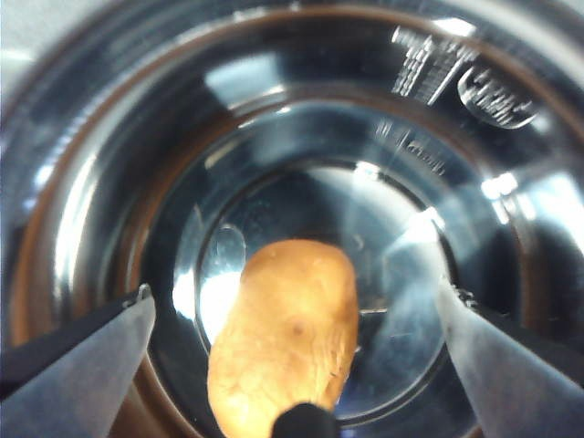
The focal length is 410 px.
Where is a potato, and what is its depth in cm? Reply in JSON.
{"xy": [287, 338], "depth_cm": 14.4}
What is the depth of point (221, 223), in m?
0.229
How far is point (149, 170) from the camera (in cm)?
18.3
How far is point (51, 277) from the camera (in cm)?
15.4
